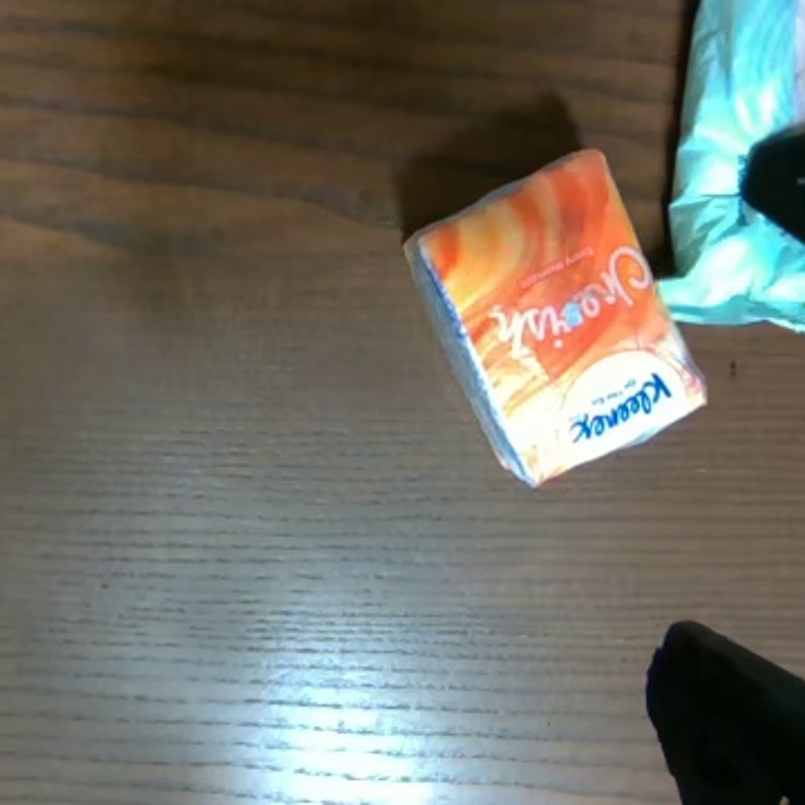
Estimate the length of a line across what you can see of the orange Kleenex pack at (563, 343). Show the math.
Real span ≈ 7.3 cm
Edges: (496, 191), (612, 453)
Apparent span = sqrt((612 - 496)^2 + (453 - 191)^2) = 287 px
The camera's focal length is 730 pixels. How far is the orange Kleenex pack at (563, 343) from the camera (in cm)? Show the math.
Distance from the camera = focal length * real span / apparent span = 730 * 7.3 / 287 = 18.6 cm
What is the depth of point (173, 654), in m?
0.223
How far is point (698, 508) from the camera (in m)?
0.221
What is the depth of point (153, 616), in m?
0.221
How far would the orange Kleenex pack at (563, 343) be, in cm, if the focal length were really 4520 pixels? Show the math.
Distance from the camera = focal length * real span / apparent span = 4520 * 7.3 / 287 = 115.0 cm
